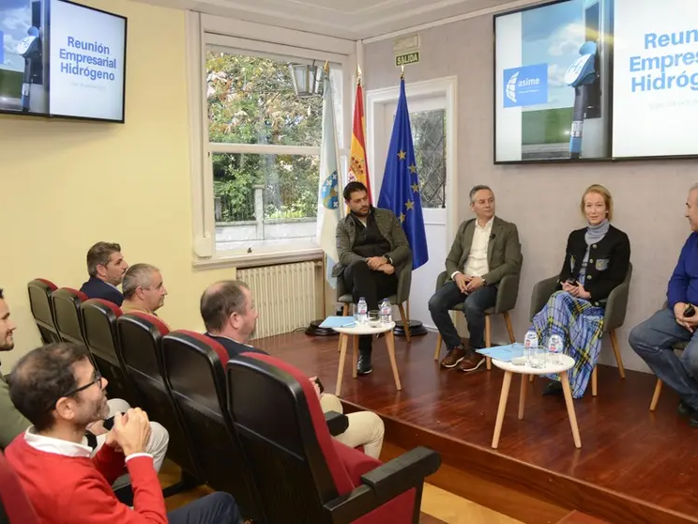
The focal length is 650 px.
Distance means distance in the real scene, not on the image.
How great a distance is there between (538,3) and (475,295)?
83.7 inches

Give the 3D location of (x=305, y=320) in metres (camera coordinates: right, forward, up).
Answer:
(-0.40, 5.96, -0.54)

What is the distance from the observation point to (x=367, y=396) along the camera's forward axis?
393 cm

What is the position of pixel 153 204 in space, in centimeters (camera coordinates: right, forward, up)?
(-148, 499, 44)

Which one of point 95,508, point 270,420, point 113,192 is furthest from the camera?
point 113,192

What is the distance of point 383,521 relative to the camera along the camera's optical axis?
1922 millimetres

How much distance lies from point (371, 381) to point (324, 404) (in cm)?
149

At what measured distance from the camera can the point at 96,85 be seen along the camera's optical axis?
14.6ft

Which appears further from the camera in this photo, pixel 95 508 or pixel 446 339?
pixel 446 339

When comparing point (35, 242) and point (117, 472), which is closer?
point (117, 472)

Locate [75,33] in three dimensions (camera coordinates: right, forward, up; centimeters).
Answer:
(-176, 425, 147)

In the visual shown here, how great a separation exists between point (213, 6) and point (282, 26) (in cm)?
73

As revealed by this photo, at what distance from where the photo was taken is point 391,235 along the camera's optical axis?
15.9 feet

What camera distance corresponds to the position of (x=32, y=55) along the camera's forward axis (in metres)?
4.11

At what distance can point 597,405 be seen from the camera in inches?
142

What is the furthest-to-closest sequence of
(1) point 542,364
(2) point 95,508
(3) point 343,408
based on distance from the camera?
(3) point 343,408 → (1) point 542,364 → (2) point 95,508

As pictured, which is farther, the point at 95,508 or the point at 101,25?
the point at 101,25

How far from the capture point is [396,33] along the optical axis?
5663mm

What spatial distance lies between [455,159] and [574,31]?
1367 mm

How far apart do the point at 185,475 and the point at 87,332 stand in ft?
2.67

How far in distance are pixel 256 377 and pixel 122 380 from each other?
1.31 meters

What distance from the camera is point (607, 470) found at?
2779mm

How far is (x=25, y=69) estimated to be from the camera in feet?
13.4
